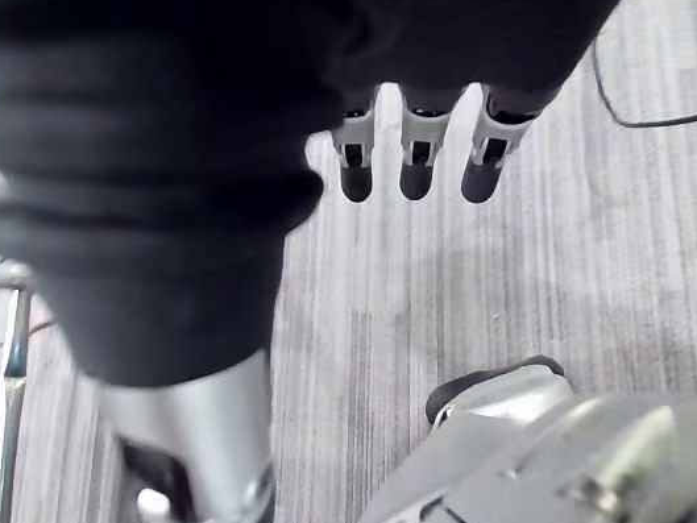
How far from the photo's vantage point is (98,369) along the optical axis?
6.8 cm

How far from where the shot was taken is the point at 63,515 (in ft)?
2.662

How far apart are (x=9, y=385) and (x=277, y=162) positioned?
35.10 inches

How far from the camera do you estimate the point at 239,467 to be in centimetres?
7.9

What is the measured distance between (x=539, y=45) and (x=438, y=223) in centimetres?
54.9

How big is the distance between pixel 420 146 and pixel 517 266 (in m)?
0.466

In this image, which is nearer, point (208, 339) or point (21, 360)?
point (208, 339)

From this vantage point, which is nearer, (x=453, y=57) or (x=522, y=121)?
(x=453, y=57)

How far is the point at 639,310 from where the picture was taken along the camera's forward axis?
507mm

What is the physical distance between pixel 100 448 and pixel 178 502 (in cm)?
92.7

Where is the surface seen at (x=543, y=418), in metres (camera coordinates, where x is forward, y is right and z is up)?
(0.181, 0.090, -0.073)

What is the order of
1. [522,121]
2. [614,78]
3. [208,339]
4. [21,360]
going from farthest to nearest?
1. [21,360]
2. [614,78]
3. [522,121]
4. [208,339]

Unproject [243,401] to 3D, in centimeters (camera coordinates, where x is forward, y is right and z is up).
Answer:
(7.5, -2.0, -2.7)

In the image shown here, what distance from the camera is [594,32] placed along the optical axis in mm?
80

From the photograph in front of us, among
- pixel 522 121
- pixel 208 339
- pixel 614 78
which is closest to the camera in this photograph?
pixel 208 339

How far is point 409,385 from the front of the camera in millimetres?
596

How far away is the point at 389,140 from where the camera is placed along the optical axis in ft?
2.211

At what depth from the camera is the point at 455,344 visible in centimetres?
58.1

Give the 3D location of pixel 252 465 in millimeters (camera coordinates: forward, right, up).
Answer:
(81, -20, -42)

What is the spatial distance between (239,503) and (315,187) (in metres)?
0.066

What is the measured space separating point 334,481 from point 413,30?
66.4 cm

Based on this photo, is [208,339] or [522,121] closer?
[208,339]

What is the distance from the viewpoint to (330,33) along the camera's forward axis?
57 millimetres
